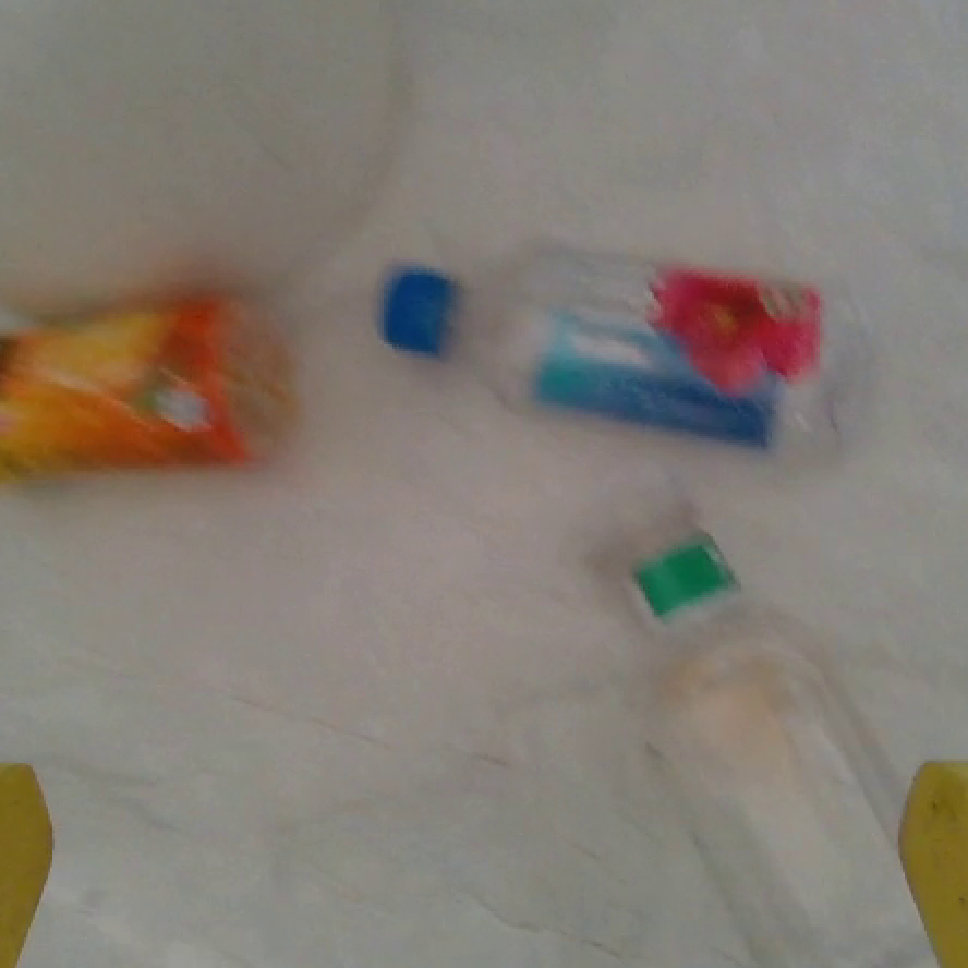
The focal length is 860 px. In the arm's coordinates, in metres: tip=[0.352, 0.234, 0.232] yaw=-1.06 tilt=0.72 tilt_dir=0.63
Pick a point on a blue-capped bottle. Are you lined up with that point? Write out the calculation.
Blue-capped bottle: at (676, 363)
Going straight down, the gripper lands at: (536, 744)
Error right in the picture ~ 0.048 m
Error up in the picture ~ 0.115 m
Picture right, in the arm's axes = (cos(yaw), sin(yaw)) = (cos(-1.06), sin(-1.06)) = (0.489, -0.872)
Picture up, in the arm's axes = (-sin(yaw), cos(yaw)) = (0.872, 0.489)
Move = error right * picture right + error up * picture up = 0.048 * (0.489, -0.872) + 0.115 * (0.872, 0.489) = (0.124, 0.014) m
New position = tip + move = (0.352, 0.234) + (0.124, 0.014) = (0.476, 0.248) m
Distance to move = sqrt(0.124**2 + 0.014**2) = 0.125 m
Lined up (within 0.02 m)? 0.125 >= 0.02, so no
